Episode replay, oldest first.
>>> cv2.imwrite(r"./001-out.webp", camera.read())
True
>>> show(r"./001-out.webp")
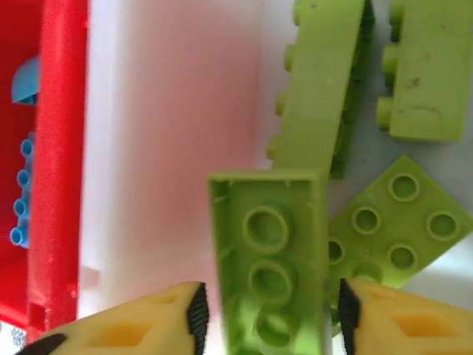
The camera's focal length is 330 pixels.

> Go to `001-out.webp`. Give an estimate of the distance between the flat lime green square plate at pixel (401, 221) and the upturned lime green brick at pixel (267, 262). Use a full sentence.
In the real scene, the flat lime green square plate at pixel (401, 221) and the upturned lime green brick at pixel (267, 262) are separated by 4.7 centimeters, point to point.
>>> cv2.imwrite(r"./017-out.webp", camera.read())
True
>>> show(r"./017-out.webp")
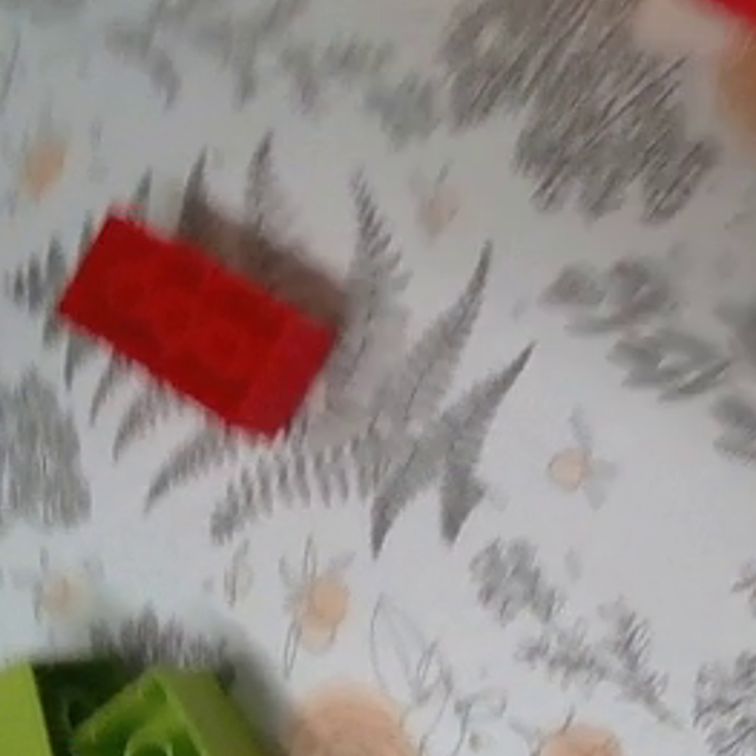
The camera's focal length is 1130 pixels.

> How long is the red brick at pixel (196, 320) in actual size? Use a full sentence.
The longest visible dimension of the red brick at pixel (196, 320) is 6.7 centimeters.
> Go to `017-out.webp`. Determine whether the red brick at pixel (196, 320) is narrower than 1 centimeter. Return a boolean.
false
